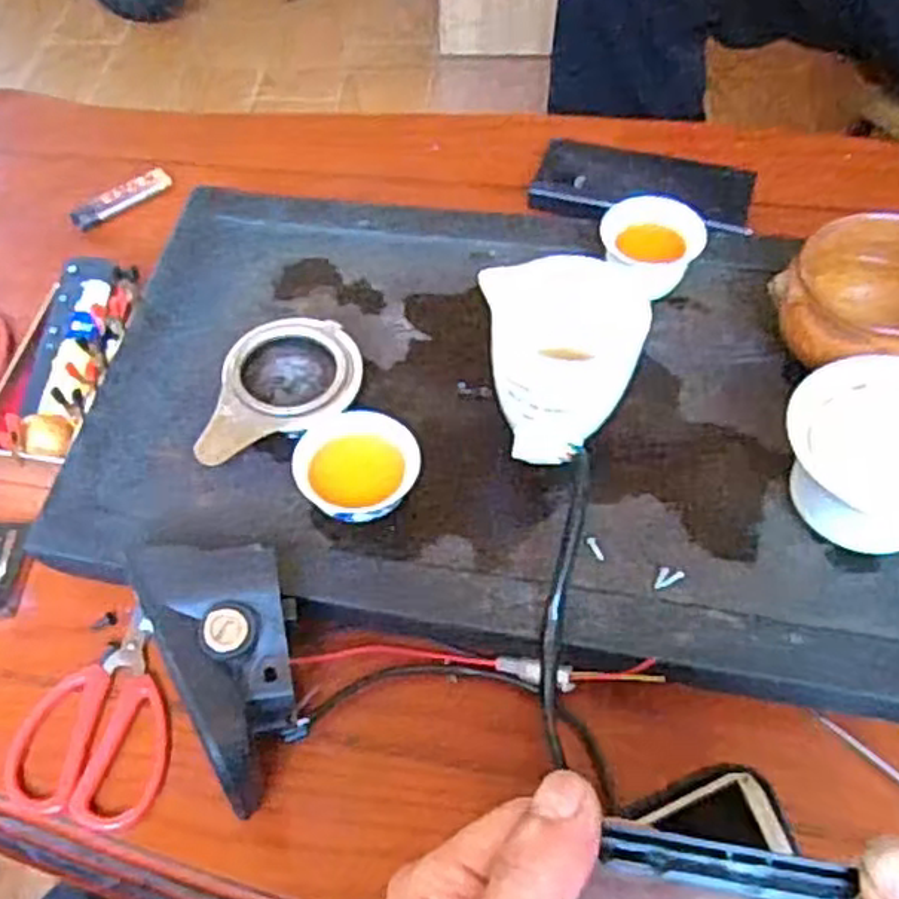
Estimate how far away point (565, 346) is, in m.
0.44
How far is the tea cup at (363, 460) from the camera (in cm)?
48.9
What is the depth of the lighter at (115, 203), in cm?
71.4
